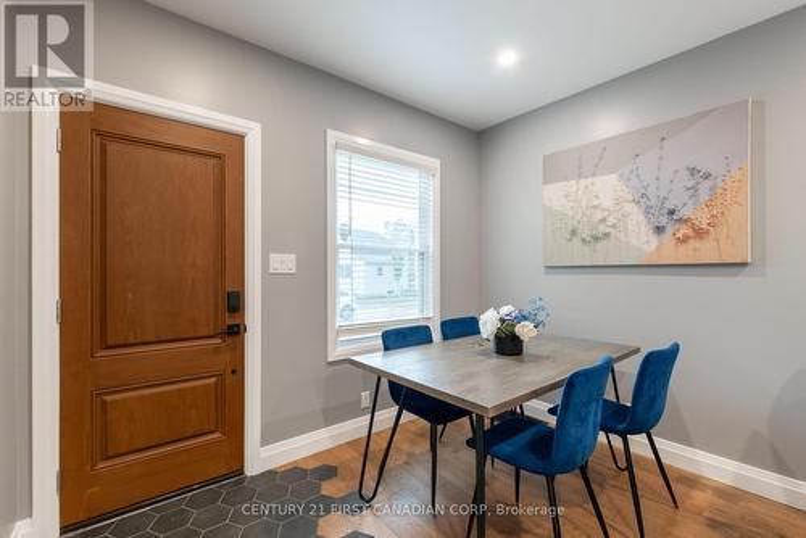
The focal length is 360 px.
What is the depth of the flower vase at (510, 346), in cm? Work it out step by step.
Edges: (494, 345), (524, 345)
True span ≈ 17.6 cm
Apparent span = 524 - 494 = 30 px
Distance = focal length · true span / apparent span = 360 · 17.6 / 30 = 211.2 cm
